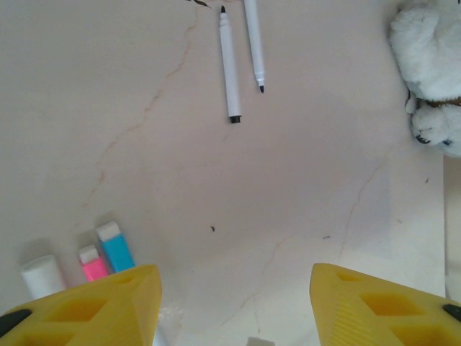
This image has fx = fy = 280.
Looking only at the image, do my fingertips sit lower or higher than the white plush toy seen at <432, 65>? lower
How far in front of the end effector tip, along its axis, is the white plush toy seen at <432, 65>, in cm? 31.1
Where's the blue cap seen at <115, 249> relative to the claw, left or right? left
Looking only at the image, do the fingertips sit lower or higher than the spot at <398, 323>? higher
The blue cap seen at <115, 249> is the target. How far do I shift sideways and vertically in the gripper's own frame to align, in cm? 7.1 to the left and 4.1 down
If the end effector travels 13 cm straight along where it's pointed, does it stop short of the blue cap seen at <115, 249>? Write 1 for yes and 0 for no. 0
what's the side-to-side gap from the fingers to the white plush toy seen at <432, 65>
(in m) 0.251 to the right
